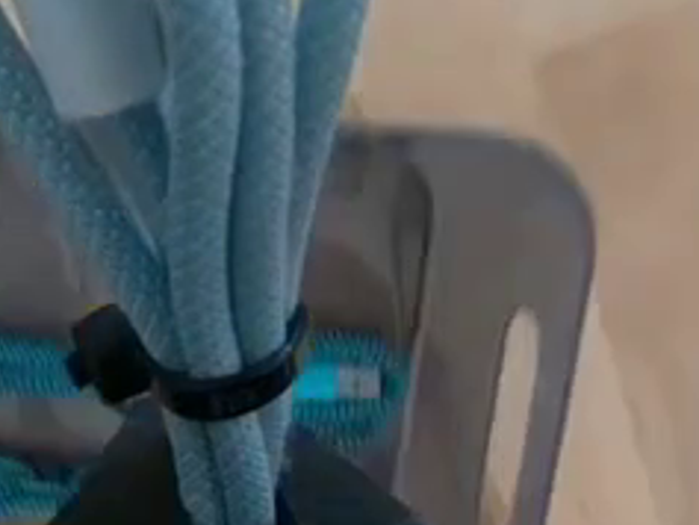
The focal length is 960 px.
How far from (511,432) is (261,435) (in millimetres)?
236

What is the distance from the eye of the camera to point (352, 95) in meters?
0.276

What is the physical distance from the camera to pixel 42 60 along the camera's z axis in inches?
2.73

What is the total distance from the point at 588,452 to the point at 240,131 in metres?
0.264

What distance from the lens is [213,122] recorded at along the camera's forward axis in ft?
0.228

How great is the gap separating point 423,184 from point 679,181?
7.3cm

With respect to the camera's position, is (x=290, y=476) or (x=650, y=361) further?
(x=650, y=361)

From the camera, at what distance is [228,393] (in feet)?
0.258

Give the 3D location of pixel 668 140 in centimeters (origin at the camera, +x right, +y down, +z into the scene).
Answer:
(8.6, -3.4, 29.7)

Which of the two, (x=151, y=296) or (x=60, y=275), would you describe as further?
(x=60, y=275)

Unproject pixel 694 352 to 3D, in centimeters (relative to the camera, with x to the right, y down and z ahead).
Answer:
(9.8, 2.7, 31.4)

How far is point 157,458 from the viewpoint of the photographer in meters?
0.086

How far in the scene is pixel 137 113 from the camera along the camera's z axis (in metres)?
0.071

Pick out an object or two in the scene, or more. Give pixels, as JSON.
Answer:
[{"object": "pale teal cable", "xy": [157, 63]}]

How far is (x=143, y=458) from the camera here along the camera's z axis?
8.6 cm

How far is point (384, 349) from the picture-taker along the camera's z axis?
290 mm

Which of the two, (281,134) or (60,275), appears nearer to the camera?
(281,134)

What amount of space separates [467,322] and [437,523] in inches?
2.57
